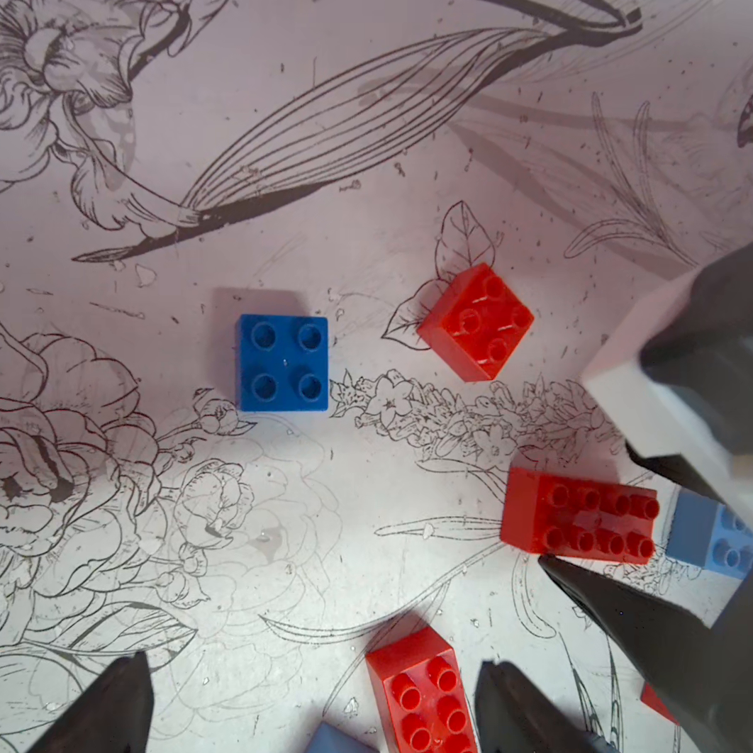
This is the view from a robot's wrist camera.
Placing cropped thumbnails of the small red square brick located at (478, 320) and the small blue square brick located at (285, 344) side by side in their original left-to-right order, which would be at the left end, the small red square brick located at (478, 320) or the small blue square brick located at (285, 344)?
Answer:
the small blue square brick
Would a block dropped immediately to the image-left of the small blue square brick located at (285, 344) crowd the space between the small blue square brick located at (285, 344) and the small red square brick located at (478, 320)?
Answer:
no
